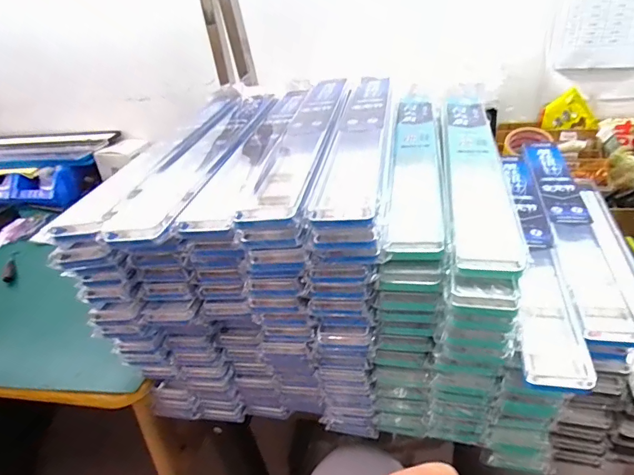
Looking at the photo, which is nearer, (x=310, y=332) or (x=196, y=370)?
(x=310, y=332)

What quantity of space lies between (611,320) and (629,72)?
2.057 ft

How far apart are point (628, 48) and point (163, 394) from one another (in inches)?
37.81

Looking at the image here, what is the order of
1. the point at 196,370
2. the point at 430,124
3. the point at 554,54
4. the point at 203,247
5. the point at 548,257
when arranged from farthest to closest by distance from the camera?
1. the point at 554,54
2. the point at 430,124
3. the point at 196,370
4. the point at 548,257
5. the point at 203,247

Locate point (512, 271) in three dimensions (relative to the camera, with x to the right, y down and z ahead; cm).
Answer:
(16.2, 2.8, 34.2)

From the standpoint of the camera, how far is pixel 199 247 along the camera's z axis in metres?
0.413

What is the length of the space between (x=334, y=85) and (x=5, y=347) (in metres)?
0.769

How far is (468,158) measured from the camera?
0.498m

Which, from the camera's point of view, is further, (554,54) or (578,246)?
(554,54)

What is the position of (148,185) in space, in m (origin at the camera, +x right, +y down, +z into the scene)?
(-0.185, -0.058, 0.489)

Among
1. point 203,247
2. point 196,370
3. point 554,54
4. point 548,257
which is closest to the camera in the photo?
point 203,247

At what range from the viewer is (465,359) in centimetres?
39.0

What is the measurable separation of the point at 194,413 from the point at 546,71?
84.4 centimetres

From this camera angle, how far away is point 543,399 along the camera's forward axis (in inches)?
15.40

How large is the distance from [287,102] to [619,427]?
24.41 inches

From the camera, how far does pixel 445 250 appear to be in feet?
1.219

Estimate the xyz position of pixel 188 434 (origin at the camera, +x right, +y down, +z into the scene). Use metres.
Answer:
(-0.253, 0.393, 0.873)

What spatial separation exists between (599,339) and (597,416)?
0.305 ft

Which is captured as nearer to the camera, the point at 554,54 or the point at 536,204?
the point at 536,204

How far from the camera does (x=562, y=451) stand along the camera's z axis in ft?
1.402

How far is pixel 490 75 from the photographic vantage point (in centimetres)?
81.2

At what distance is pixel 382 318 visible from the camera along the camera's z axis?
410 mm

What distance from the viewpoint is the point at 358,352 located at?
428 mm
